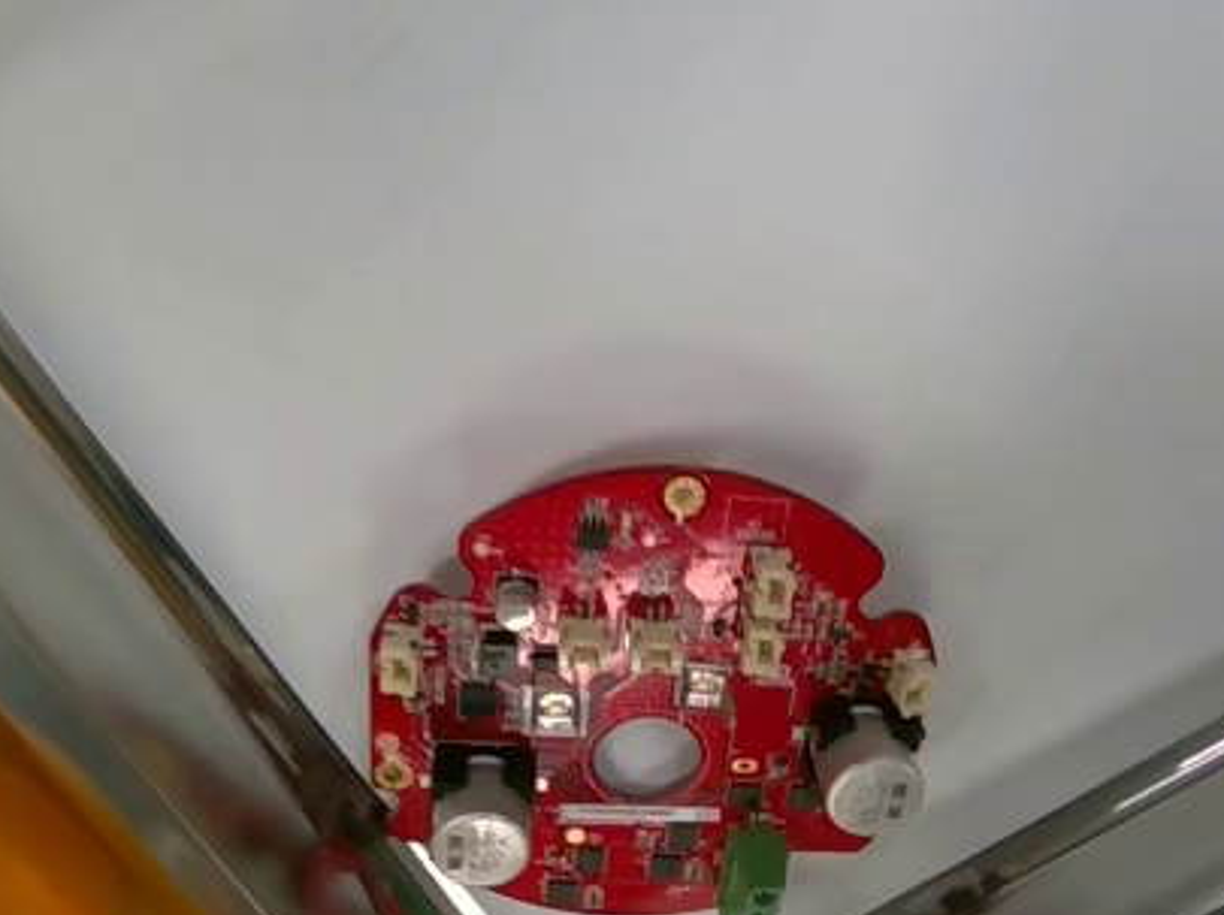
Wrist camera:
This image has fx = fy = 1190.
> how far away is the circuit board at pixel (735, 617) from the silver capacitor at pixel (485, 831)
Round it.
About 2 inches
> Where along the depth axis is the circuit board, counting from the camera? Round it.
About 7 inches
